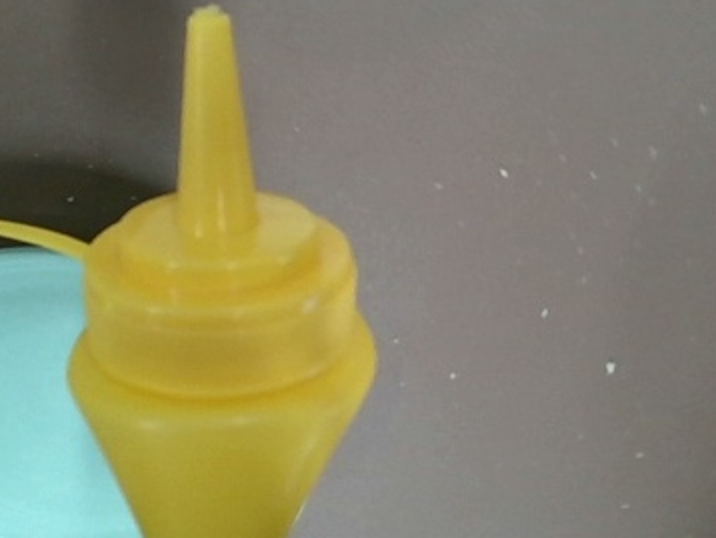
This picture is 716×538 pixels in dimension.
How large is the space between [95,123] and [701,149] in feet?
0.71

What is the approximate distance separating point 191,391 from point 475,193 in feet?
0.68

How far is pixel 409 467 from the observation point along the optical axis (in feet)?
1.18

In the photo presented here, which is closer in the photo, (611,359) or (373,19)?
(373,19)

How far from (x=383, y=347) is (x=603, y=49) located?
5.51 inches

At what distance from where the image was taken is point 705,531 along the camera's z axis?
41.9 cm

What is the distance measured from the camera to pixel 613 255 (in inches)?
12.30

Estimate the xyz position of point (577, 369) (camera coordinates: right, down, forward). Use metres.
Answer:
(0.094, 0.043, 0.343)

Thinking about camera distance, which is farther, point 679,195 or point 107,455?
point 679,195

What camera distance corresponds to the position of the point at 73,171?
25.8 centimetres

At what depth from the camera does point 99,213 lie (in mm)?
267

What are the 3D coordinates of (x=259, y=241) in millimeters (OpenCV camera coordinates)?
(-14, -4, 105)

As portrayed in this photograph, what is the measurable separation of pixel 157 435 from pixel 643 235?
0.26 metres

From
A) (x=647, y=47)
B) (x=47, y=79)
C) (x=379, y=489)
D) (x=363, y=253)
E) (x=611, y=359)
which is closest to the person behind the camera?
(x=47, y=79)

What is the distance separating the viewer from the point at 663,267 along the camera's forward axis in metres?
0.32

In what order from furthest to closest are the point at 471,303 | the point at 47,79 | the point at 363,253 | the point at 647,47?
the point at 471,303, the point at 363,253, the point at 647,47, the point at 47,79

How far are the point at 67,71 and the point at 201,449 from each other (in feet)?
0.60

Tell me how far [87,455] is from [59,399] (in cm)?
3.3

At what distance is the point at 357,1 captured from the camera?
244 millimetres

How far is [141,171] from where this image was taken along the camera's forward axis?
10.31 inches

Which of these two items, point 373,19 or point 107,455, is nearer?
point 107,455

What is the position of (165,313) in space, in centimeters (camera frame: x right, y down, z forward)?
(-2.4, 0.5, 9.4)

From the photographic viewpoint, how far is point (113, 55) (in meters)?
0.24
